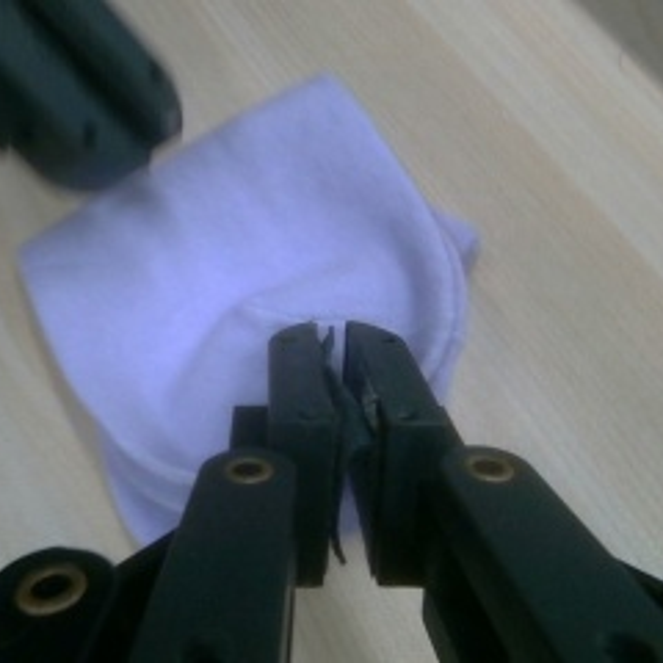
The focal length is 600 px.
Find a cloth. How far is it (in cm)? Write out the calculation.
Position in the image: (277, 230)
Edges: (76, 388), (428, 210)
Apparent size = sqrt((428 - 76)^2 + (388 - 210)^2) = 394 px
Physical size: about 7.1 cm
Depth = focal length * physical size / apparent size = 600 * 7.1 / 394 = 10.8 cm
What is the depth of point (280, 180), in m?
0.118
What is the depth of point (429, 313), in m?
0.100
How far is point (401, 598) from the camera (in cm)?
12.0
